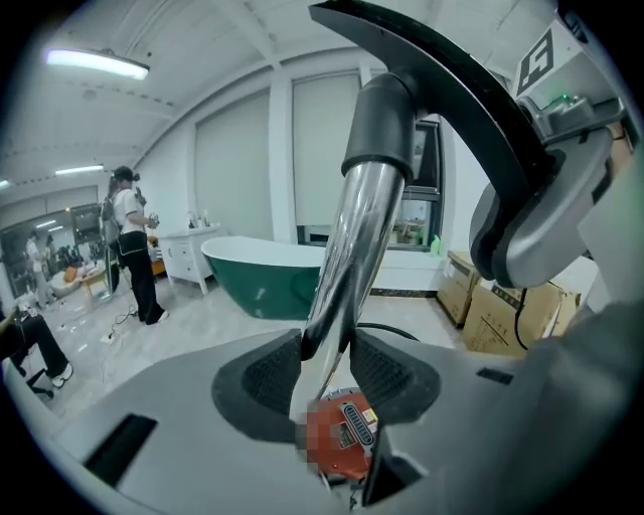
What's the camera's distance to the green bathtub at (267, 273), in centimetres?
Around 103.0cm.
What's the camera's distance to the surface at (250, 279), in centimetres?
Around 104.9cm.
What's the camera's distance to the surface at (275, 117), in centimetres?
Around 127.6cm.
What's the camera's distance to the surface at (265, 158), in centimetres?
Around 159.9cm.
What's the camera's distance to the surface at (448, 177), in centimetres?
Around 119.4cm.
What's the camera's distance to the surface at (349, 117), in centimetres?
Around 129.4cm.
